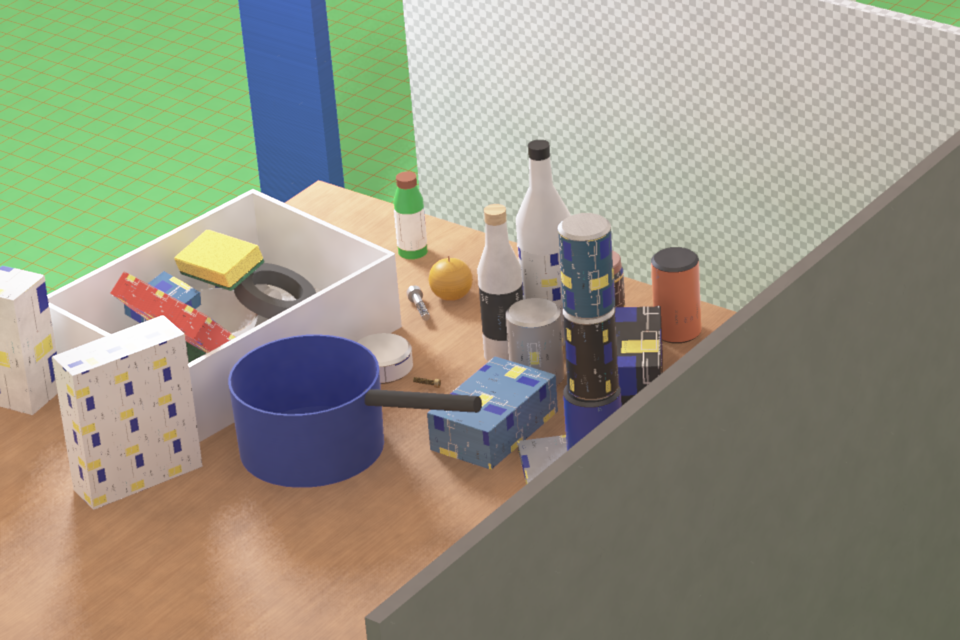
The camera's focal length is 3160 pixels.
Operator: Quick one: depth of the bottle at (409, 217)? In m, please. A rough figure will do. Format: JSON
Robot: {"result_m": 4.6}
Operator: Between the sponge at (219, 260) and the bottle at (409, 217), what's the distance? In m, please. A rough figure will do. Format: JSON
Robot: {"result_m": 0.3}
Operator: Estimate the camera's range to the box at (127, 411). In m, please. A rough figure will do. Format: JSON
Robot: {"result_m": 4.1}
